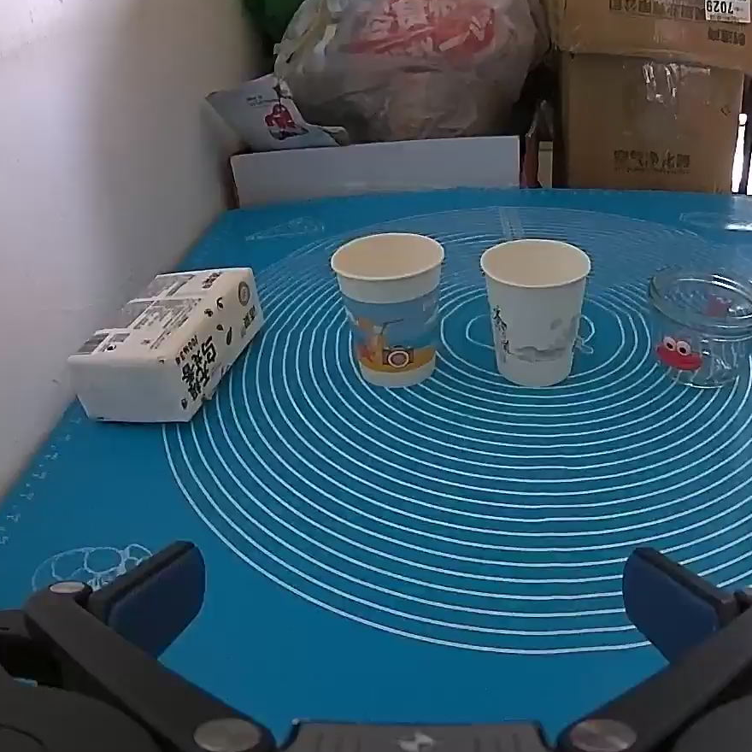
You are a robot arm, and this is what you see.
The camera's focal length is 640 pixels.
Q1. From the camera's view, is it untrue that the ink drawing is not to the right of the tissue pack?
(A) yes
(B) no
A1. A

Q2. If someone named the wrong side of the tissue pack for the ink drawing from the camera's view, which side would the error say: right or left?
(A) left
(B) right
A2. A

